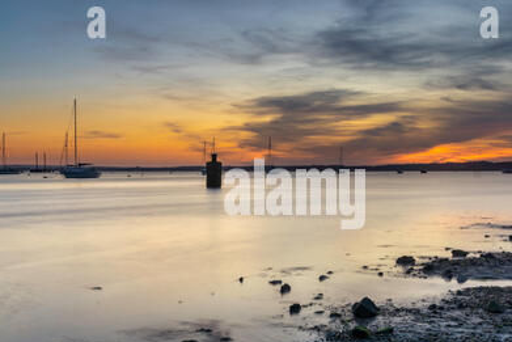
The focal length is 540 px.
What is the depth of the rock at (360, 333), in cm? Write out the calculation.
Edges: (351, 331), (370, 333)
True size ≈ 40.2 cm
Size in pixels = √((370 - 351)² + (333 - 331)²) = 19 px
Depth = focal length × true size / size in pixels = 540 × 40.2 / 19 = 1142.5 cm
